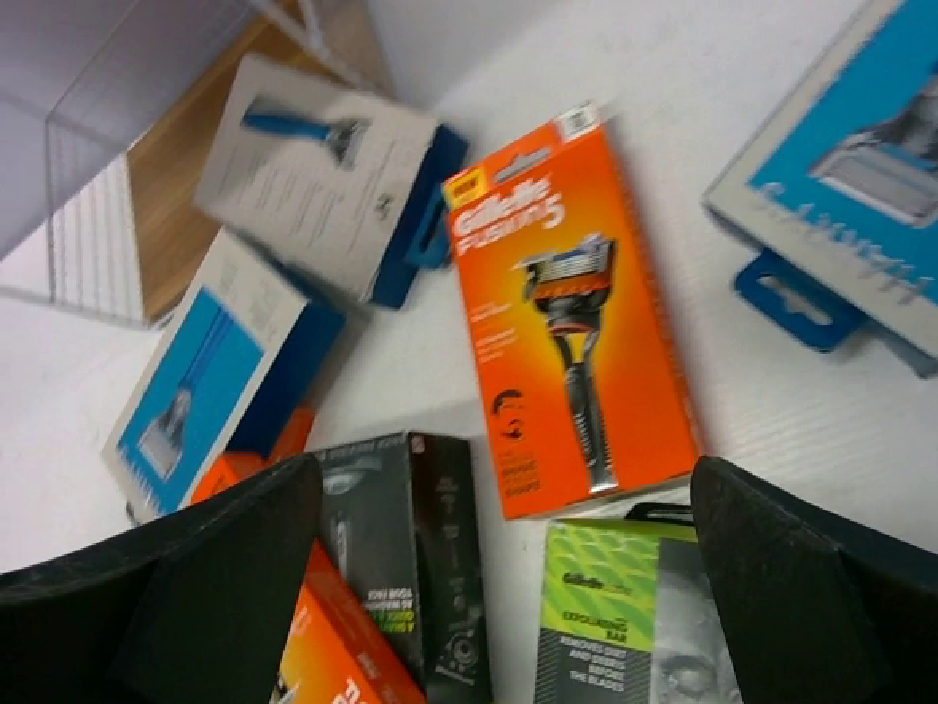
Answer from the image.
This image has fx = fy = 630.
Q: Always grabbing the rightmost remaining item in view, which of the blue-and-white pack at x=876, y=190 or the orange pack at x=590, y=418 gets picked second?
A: The orange pack.
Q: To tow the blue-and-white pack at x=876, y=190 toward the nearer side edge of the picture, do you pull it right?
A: Yes.
